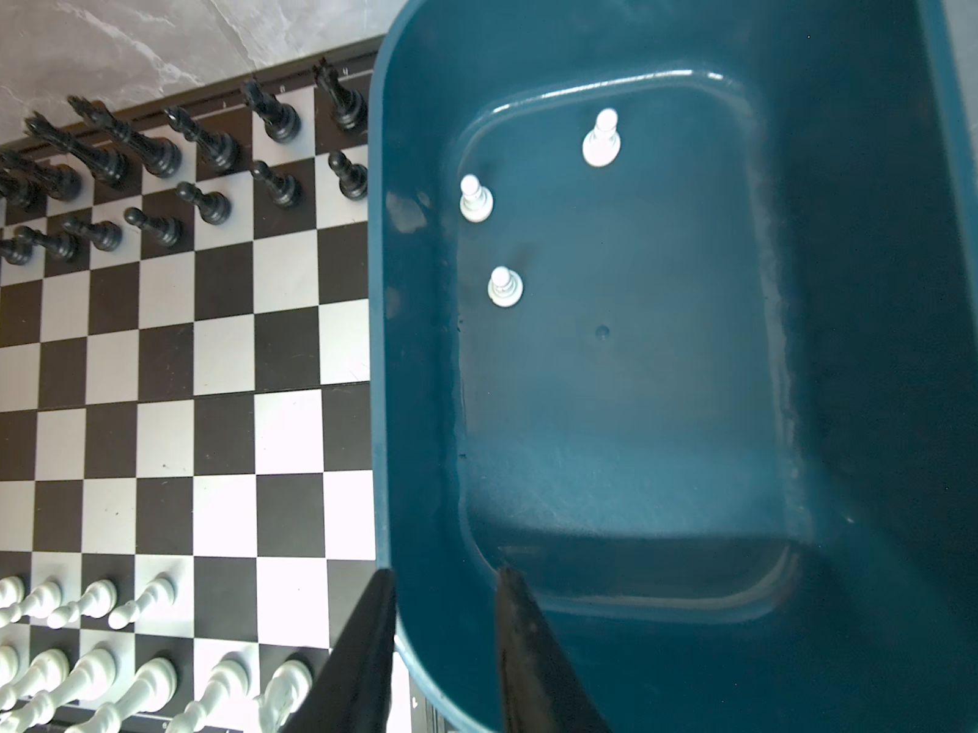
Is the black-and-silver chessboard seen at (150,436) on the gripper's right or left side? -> left
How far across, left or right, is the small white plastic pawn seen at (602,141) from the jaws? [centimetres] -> right 7.1 centimetres
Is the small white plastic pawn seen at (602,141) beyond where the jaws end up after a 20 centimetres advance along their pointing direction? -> no
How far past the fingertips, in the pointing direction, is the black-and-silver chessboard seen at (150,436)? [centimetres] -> 11.2 centimetres
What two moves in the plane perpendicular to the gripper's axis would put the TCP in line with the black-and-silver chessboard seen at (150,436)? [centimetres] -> left 14.9 centimetres, down 4.3 centimetres
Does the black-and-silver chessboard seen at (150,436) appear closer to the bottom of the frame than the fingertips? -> no
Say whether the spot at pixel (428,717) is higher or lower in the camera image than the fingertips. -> lower
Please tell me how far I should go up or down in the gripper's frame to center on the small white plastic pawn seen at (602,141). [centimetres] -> up 8.5 centimetres
